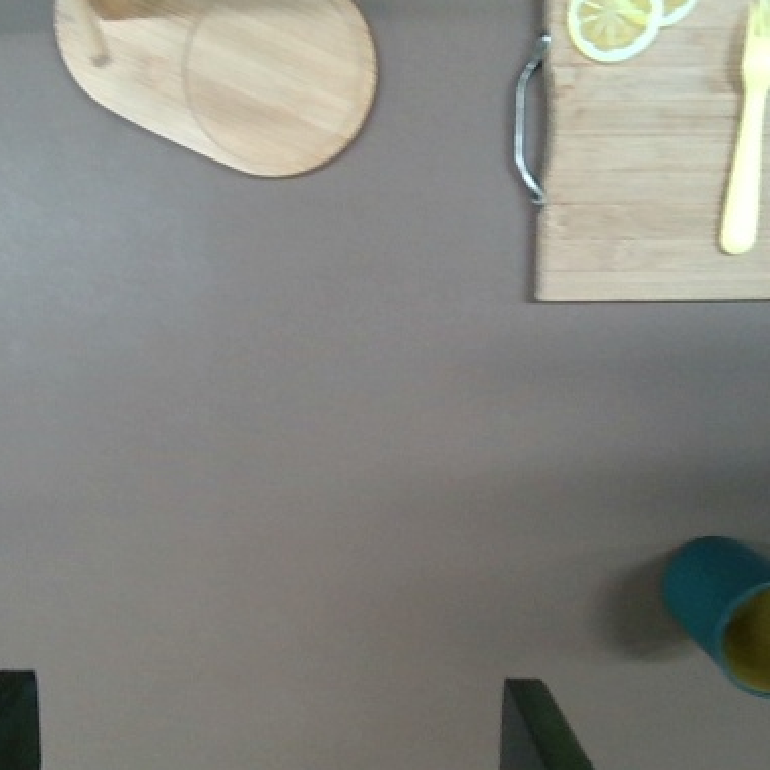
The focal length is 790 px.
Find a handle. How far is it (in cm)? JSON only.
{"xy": [746, 171], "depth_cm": 52.2}
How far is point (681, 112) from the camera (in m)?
0.522
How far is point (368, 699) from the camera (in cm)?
61.2
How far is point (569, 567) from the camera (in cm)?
59.4
